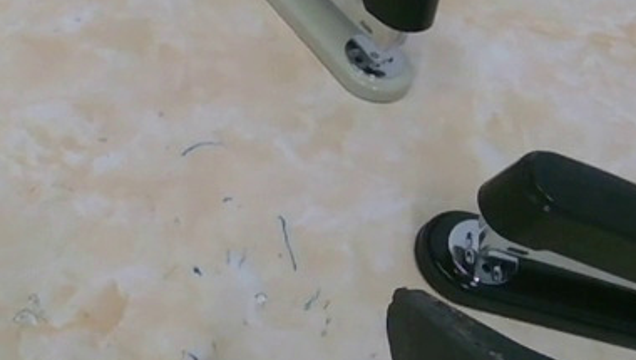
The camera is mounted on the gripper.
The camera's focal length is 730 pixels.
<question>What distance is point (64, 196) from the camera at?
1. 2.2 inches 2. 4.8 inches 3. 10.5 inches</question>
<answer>3. 10.5 inches</answer>
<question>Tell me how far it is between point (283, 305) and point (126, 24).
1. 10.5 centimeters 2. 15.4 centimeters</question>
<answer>2. 15.4 centimeters</answer>
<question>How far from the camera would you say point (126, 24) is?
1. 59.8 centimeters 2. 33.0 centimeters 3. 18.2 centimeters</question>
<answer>2. 33.0 centimeters</answer>
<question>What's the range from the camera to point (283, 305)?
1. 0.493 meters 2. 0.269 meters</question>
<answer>2. 0.269 meters</answer>
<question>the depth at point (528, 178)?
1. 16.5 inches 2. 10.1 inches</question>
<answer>2. 10.1 inches</answer>
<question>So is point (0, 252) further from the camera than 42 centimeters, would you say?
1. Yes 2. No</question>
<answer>2. No</answer>
